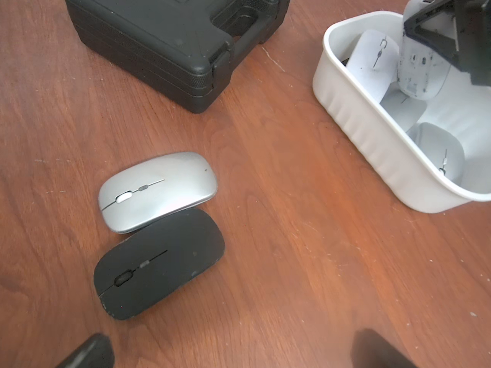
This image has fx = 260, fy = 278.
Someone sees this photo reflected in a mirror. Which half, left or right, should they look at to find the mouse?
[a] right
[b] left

[a] right

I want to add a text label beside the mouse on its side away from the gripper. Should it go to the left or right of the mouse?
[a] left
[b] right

[a] left

